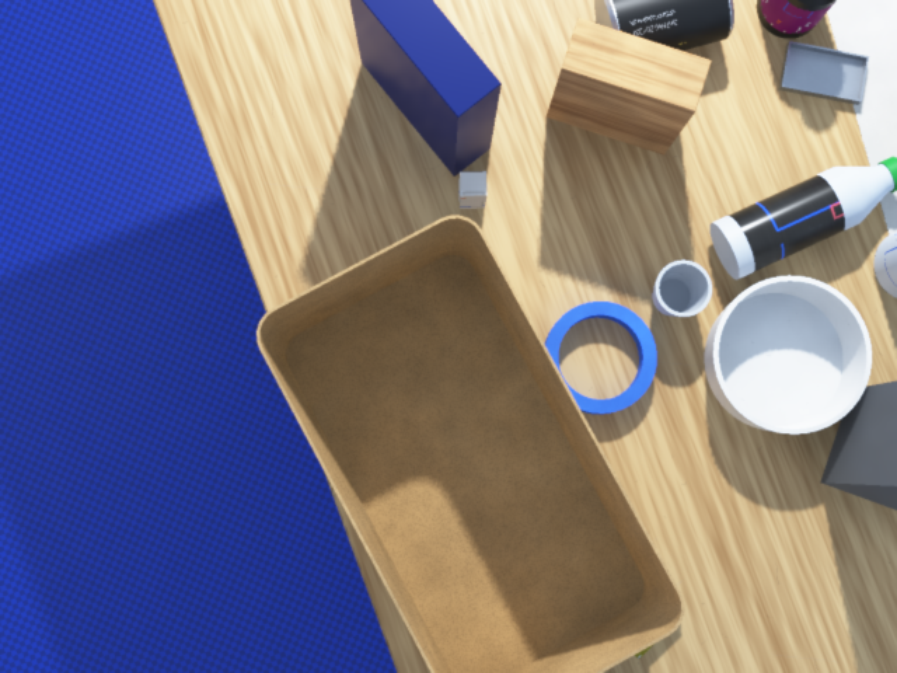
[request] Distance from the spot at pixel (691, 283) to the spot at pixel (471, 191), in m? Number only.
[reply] 0.22
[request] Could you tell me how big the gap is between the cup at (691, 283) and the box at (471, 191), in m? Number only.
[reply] 0.17
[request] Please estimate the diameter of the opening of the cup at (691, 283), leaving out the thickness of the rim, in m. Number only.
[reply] 0.04
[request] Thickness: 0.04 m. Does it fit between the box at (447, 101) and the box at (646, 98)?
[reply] Yes
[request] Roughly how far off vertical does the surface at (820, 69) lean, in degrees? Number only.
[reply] 90
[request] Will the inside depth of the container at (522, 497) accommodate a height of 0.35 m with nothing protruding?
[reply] No
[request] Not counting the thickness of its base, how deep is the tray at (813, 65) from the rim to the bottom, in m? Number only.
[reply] 0.01
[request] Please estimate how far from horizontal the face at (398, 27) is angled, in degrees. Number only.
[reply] 1
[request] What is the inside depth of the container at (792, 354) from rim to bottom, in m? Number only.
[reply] 0.06
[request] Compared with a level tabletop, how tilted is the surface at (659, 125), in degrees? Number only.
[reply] 90
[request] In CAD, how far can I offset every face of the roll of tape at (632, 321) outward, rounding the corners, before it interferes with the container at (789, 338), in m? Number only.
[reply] 0.05
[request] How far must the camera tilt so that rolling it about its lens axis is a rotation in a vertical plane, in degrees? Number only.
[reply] 85
